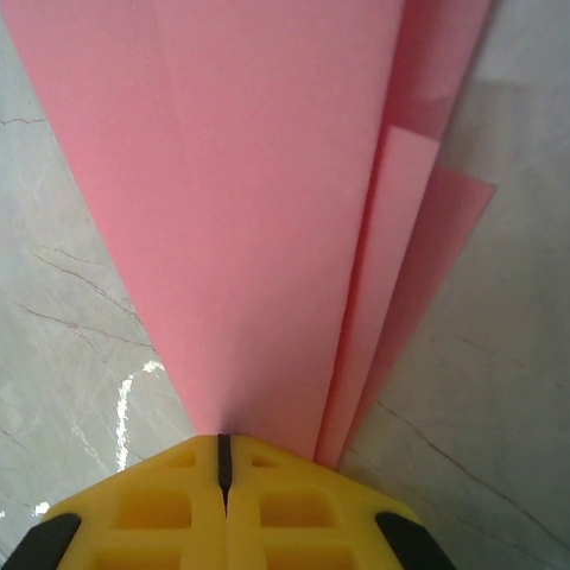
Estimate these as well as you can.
For the TCP to reach the pink paper at (x=216, y=124), what translation is needed in the TCP frame? Reply in plain English. Answer: About 0.002 m left, 0.064 m up and 0.004 m forward.
The long narrow layered strip at (x=441, y=30) sideways from the fingers: how far? Reply in plain English. Answer: Approximately 0.022 m right.
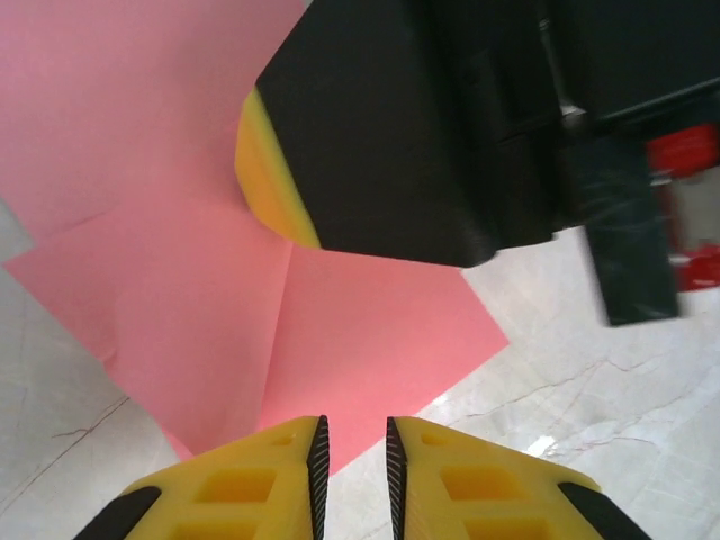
For the TCP to reach the pink sheet at (x=233, y=331), what translation is needed in the TCP frame? Reply in plain English. Answer: About 0.035 m left, 0.002 m up and 0.037 m forward.
